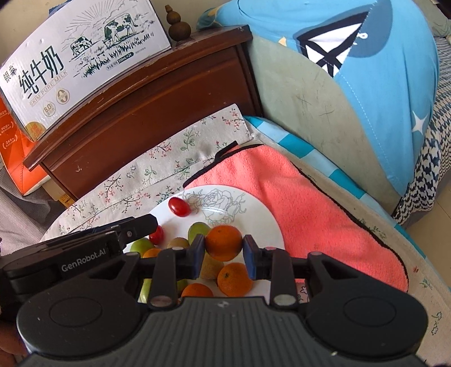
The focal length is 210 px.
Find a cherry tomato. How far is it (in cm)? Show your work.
Position in the image: (179, 207)
Edge pixels: (170, 198), (187, 215)
Size in pixels = √((187 - 170)² + (215 - 198)²) = 24 px
Actual size ≈ 3.0 cm
Depth = focal length × actual size / size in pixels = 210 × 3.0 / 24 = 26.2 cm
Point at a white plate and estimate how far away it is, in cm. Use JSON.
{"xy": [215, 204], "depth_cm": 24.9}
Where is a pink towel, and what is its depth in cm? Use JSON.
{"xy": [312, 223], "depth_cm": 18.6}
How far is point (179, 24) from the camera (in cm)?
38.8
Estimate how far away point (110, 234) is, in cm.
11.7
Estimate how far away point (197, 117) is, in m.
0.370
